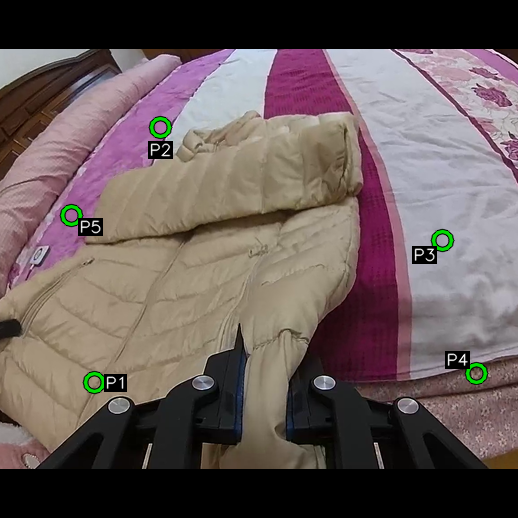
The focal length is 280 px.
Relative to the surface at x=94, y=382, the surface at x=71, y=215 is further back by 44.4 cm.
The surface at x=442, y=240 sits 23.5 cm from the camera.
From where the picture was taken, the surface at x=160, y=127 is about 71.5 cm away.
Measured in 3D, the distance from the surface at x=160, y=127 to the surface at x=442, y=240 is 78.1 cm.
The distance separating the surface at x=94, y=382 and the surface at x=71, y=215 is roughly 63.4 cm.
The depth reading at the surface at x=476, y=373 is 17.3 cm.
